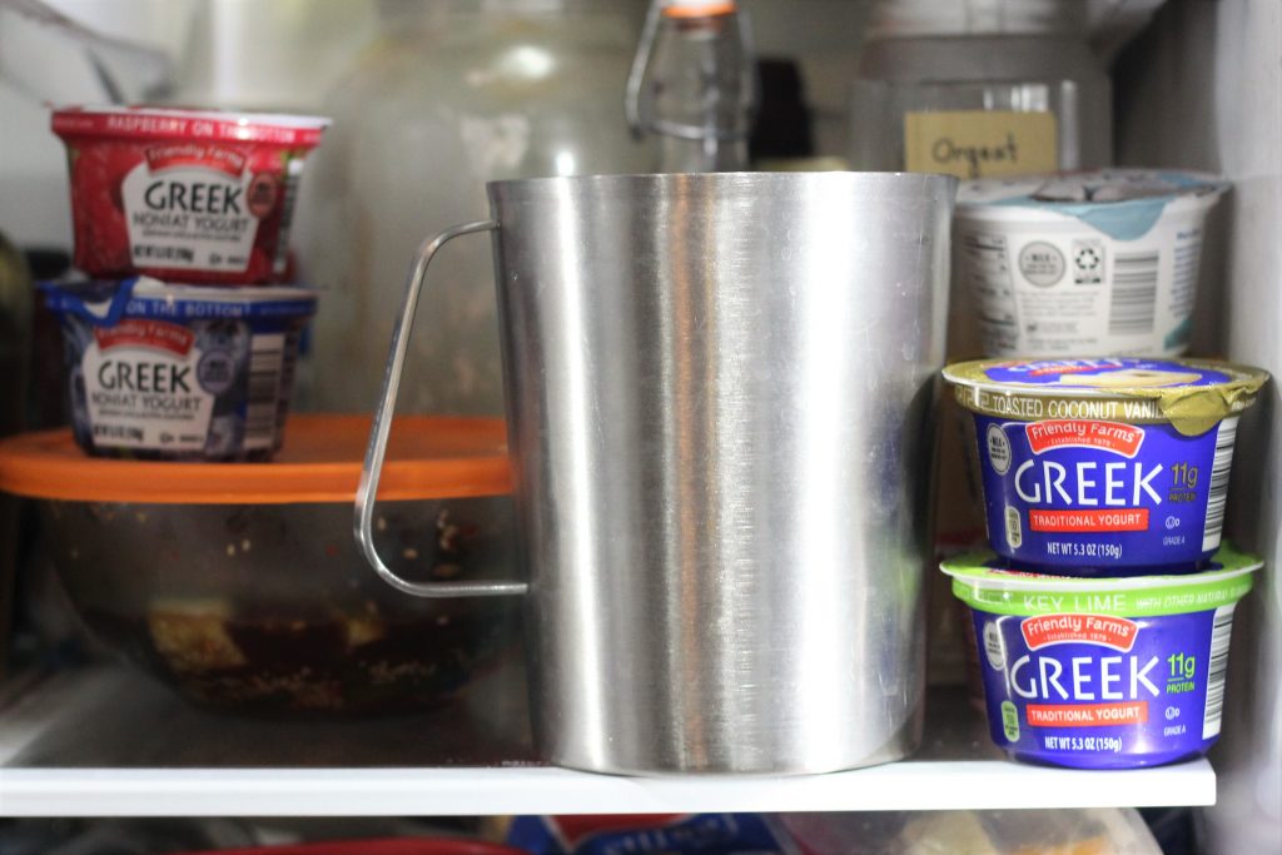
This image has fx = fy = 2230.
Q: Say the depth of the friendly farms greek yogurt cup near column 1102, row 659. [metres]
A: 0.701 metres
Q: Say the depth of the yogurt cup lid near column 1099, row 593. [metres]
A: 0.697 metres
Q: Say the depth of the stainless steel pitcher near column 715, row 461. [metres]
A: 0.695 metres
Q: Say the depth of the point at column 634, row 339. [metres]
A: 0.695 metres
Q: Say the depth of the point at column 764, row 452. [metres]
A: 0.694 metres
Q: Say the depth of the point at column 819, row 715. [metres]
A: 0.711 metres
